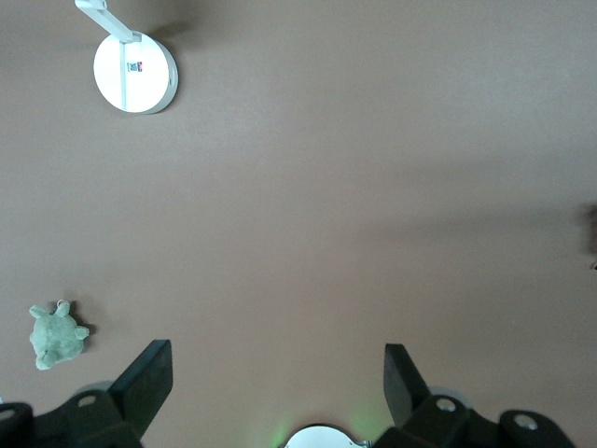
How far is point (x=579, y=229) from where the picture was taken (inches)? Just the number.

23.4

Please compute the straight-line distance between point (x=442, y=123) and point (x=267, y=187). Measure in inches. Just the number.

11.8

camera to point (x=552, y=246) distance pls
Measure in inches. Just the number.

23.8

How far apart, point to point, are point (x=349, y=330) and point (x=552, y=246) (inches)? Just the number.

14.8

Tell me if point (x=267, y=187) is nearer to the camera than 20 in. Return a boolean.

false

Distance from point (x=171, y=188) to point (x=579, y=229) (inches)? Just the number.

27.1

